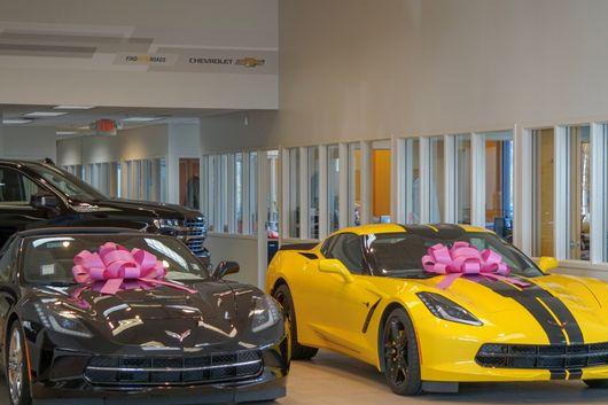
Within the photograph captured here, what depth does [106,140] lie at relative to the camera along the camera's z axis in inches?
1388

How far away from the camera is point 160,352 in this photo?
741cm

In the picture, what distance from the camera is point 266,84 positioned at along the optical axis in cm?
1958

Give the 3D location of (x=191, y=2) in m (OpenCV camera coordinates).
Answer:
(-1.75, -3.09, 18.96)

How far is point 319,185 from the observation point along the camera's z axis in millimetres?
18377

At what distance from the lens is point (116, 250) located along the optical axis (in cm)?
863

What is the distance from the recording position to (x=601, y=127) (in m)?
12.0

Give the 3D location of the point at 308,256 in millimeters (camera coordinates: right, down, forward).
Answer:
(35, 467, 10598)

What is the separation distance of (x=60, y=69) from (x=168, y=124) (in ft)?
36.0

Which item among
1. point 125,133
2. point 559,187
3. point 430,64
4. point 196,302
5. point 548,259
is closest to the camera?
point 196,302

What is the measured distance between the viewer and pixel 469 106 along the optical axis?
14.3 meters

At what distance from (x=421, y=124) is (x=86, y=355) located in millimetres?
8745

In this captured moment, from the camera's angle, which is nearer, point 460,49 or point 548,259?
point 548,259

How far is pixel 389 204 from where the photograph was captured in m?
16.4

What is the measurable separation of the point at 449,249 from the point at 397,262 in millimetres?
416

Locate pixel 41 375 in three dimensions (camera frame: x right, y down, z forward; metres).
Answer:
(-1.58, 1.04, 7.37)

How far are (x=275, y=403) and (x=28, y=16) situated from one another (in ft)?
36.8

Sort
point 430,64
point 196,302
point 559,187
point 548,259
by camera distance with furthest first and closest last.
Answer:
point 430,64, point 559,187, point 548,259, point 196,302

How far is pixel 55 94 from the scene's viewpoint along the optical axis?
1830 centimetres

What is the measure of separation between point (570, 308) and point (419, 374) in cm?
117

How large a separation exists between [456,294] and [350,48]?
912 centimetres

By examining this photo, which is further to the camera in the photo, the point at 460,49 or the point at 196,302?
the point at 460,49

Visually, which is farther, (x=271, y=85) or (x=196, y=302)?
(x=271, y=85)
